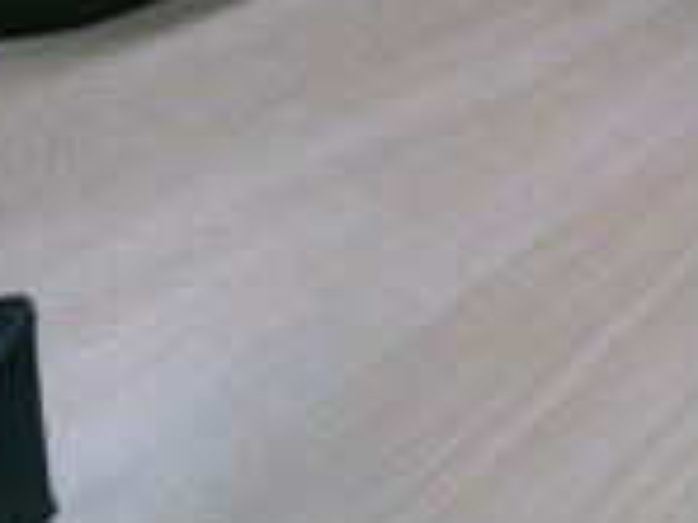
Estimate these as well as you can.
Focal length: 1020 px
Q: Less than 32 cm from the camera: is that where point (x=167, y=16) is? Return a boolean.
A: true
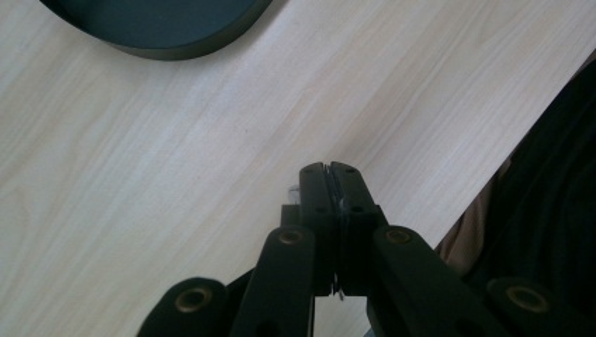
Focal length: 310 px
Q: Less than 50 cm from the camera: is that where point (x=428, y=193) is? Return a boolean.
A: true
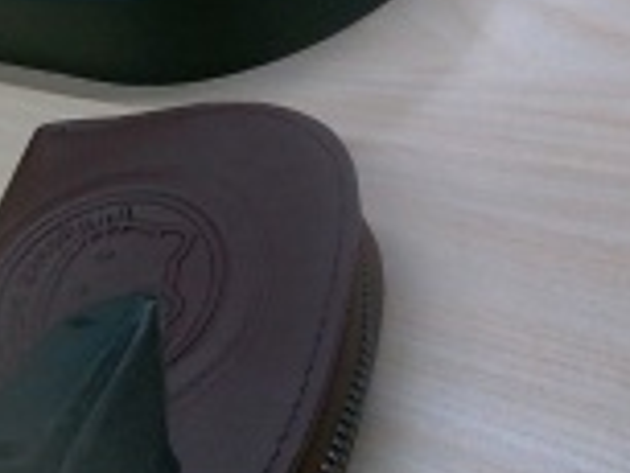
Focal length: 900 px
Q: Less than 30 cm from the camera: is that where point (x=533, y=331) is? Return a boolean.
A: true
